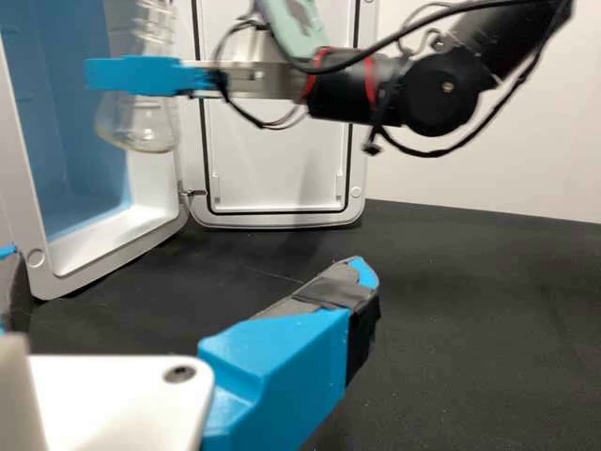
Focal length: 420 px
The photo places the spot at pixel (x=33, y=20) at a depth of 60.6 centimeters.
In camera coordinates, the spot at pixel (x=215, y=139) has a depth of 61.4 centimeters.
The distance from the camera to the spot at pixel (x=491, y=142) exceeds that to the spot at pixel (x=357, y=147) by 10.1 centimeters.
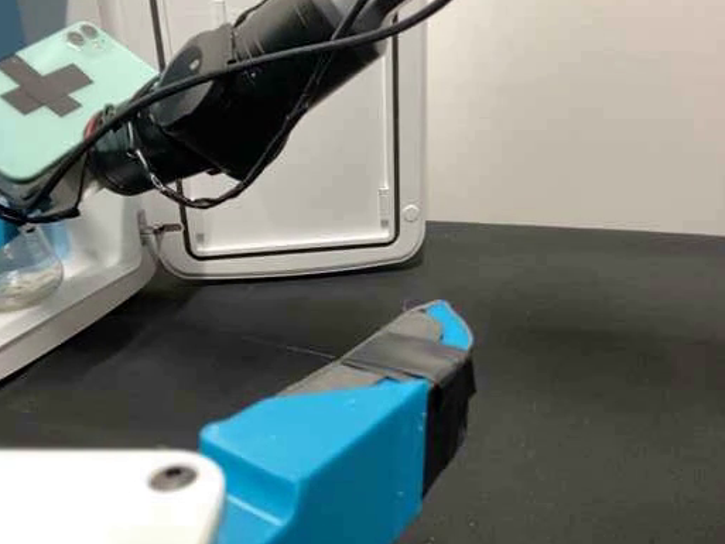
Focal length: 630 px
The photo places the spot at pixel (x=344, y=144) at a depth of 62.0 centimeters.
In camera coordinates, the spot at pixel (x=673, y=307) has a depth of 56.0 centimeters.
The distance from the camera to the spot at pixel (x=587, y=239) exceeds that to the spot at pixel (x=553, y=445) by 34.2 centimeters.
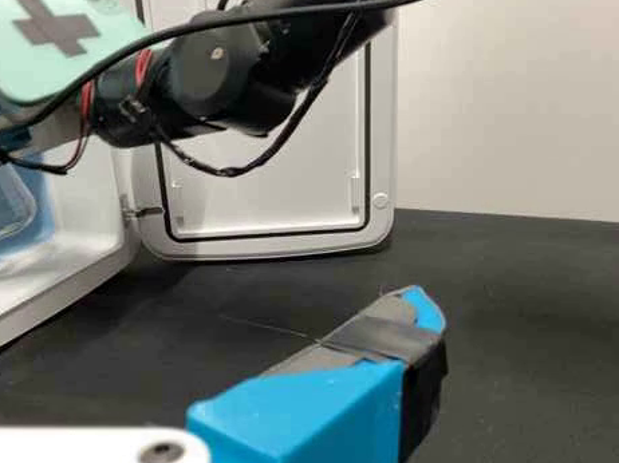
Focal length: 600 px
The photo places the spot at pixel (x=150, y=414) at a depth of 39.8 centimeters.
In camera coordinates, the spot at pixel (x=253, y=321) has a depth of 51.5 centimeters.
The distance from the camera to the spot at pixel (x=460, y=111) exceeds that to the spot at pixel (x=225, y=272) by 14.2 centimeters.
